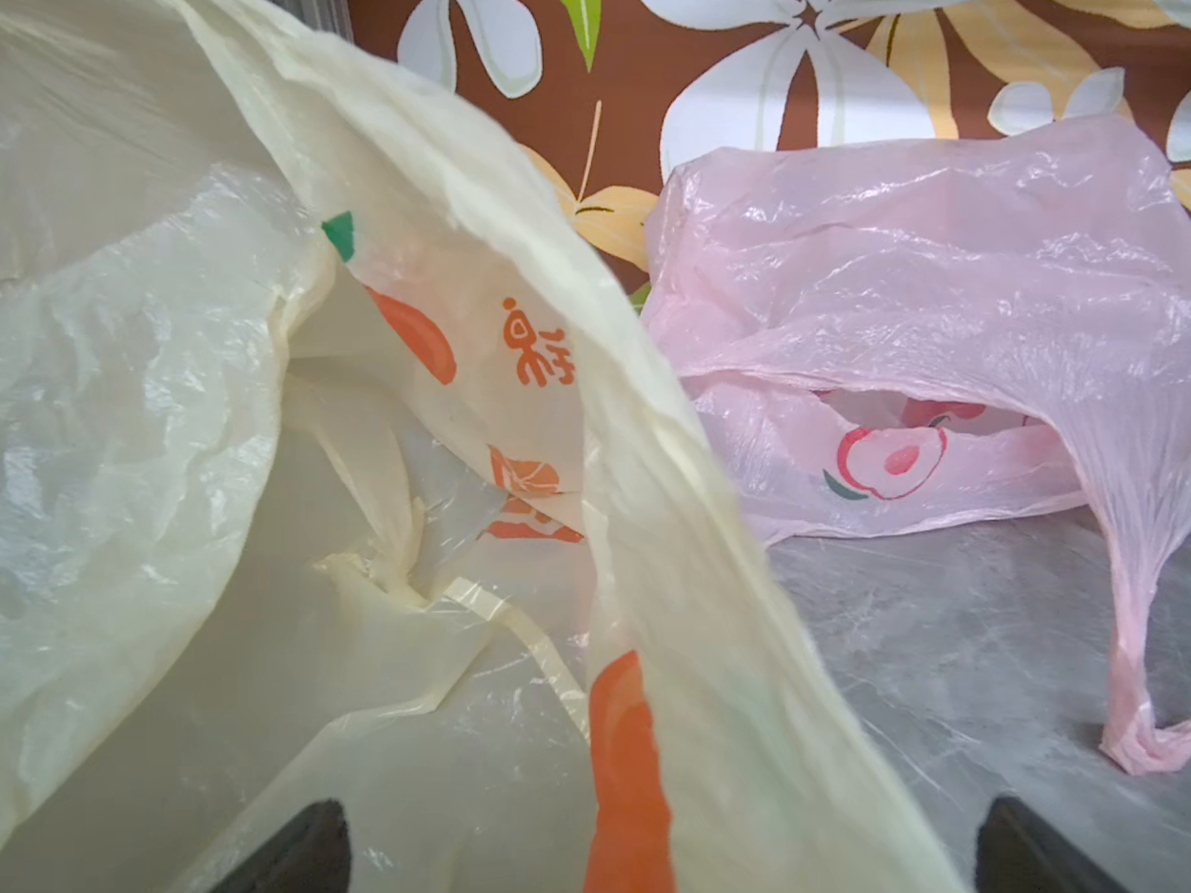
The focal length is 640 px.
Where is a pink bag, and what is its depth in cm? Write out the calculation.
Pixel: (907, 300)
Opposite edges: (897, 534), (1147, 140)
Size in the image = sqrt((1147 - 897)^2 + (534 - 140)^2) = 467 px
Physical size ≈ 23.4 cm
Depth = focal length * physical size / size in the image = 640 * 23.4 / 467 = 32.1 cm
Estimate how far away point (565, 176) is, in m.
0.459
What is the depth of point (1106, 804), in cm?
23.4
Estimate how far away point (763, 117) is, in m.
0.423
